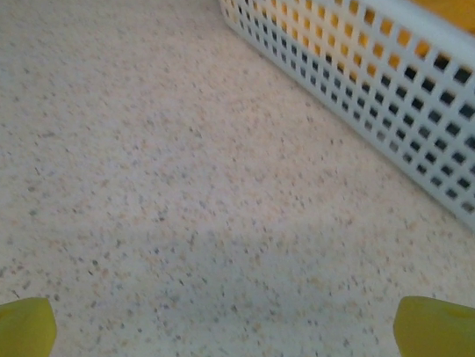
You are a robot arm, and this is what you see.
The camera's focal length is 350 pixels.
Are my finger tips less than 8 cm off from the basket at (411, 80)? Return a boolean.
false
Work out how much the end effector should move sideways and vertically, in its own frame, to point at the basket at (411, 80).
right by 9.4 cm and up by 4.5 cm
